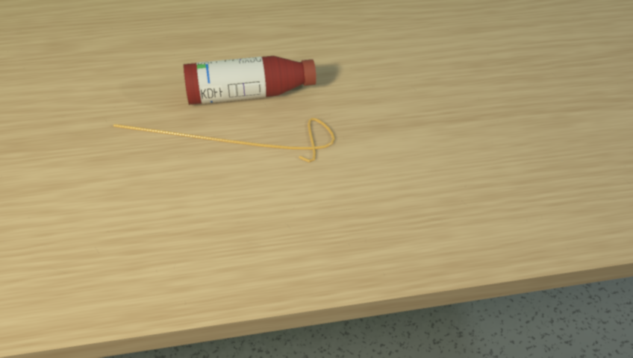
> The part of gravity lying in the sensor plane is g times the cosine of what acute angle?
48°
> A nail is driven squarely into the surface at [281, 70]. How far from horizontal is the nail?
49°
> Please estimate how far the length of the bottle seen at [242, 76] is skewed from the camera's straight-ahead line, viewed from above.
78°
